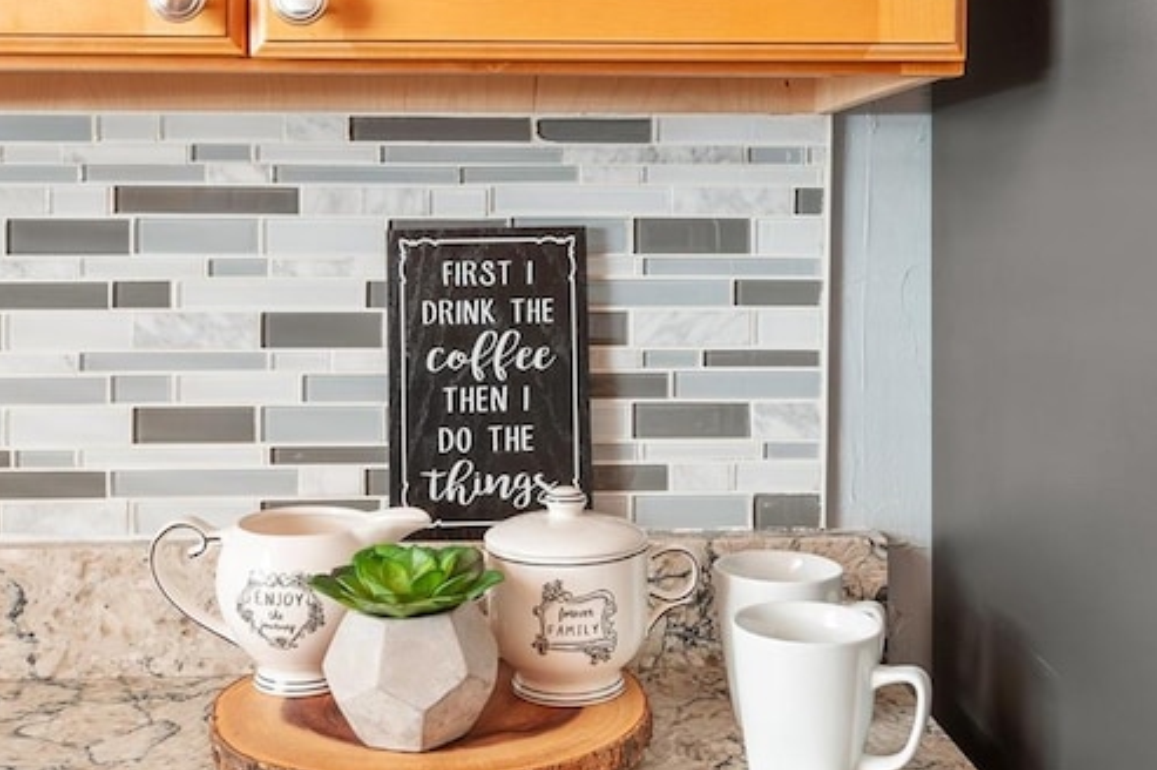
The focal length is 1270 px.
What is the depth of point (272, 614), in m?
0.970
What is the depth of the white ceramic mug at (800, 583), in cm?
103.0
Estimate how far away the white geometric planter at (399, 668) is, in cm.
86.7
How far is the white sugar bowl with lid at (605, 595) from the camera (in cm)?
96.1
